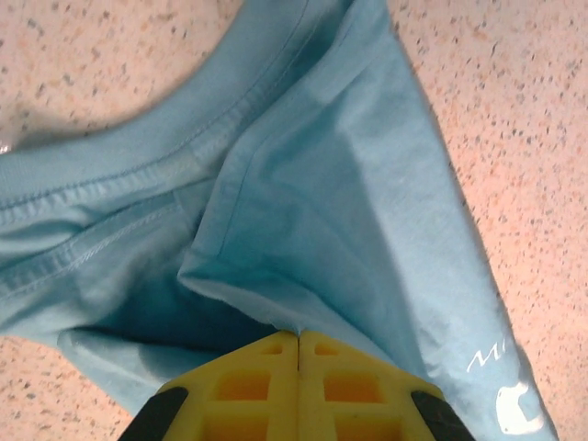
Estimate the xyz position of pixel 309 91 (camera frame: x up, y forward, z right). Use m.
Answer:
(0.051, 0.141, 0.006)

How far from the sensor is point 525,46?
0.549ft

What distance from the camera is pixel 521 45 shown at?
0.166 metres

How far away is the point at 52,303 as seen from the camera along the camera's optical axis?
0.137m

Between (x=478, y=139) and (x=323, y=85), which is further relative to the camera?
(x=478, y=139)

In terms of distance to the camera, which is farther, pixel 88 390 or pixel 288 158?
pixel 88 390

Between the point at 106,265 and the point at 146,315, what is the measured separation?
0.029 metres

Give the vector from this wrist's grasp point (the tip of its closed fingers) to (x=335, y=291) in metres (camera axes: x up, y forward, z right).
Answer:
(0.000, 0.080, 0.019)

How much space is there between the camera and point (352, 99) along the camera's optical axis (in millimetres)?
149

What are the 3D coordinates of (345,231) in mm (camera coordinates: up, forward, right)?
(-5, 168, 24)

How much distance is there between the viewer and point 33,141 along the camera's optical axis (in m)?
0.133

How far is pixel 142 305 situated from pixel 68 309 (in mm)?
28

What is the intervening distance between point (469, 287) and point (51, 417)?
23.5cm

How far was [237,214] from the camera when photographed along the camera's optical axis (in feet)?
0.489

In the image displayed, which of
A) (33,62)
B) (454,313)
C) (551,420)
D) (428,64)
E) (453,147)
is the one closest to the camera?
(33,62)

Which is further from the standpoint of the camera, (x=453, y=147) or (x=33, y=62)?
(x=453, y=147)

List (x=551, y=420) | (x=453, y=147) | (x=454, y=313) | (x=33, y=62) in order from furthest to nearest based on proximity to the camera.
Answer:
(x=551, y=420) → (x=454, y=313) → (x=453, y=147) → (x=33, y=62)

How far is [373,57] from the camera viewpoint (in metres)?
0.145

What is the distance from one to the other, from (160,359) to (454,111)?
17.6 centimetres

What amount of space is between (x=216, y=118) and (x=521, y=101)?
0.498 feet

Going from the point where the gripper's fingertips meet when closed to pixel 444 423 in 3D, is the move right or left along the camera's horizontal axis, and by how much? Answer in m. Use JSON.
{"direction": "right", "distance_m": 0.022}

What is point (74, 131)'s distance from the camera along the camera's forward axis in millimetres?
136

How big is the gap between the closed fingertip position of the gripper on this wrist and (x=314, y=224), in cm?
7.7

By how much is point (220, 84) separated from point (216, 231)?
58mm

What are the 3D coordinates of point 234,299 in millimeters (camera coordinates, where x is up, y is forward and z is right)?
(-32, 142, -24)

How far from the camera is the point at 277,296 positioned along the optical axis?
152 millimetres

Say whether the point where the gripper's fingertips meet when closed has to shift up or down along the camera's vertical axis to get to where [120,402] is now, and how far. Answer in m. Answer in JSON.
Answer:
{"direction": "down", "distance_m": 0.058}
